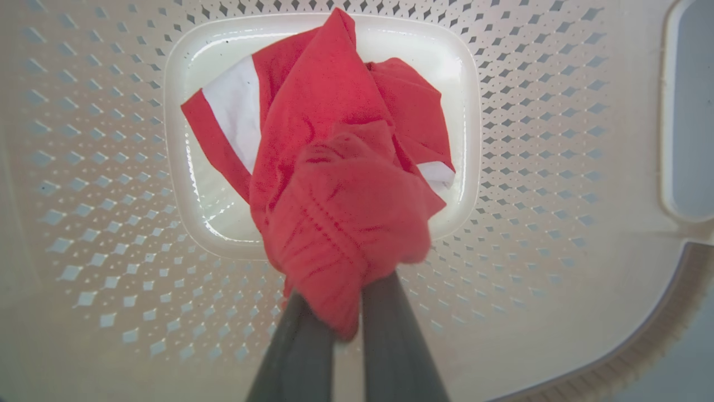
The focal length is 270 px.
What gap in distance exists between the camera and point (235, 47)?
0.211 meters

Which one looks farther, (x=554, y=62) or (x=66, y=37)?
(x=554, y=62)

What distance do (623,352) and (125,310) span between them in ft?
0.798

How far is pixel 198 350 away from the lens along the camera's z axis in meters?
0.141

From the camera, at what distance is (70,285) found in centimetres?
11.5

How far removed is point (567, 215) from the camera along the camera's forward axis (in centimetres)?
18.5

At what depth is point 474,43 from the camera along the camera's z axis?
217mm

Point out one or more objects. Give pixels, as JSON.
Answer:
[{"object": "clothes", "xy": [334, 167]}]

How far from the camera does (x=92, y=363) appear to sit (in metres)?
0.107

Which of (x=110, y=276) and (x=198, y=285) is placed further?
(x=198, y=285)

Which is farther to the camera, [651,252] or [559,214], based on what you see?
[559,214]

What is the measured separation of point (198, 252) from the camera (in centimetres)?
20.3

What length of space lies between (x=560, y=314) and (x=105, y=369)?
227 mm

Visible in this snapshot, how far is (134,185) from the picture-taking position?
16.1cm

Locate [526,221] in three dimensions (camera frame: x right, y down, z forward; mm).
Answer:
(134, 22, 213)

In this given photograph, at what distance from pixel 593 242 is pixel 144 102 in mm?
289

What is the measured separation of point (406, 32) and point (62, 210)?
0.801 feet

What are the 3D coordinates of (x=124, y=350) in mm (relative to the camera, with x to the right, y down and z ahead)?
(-106, 73, 122)
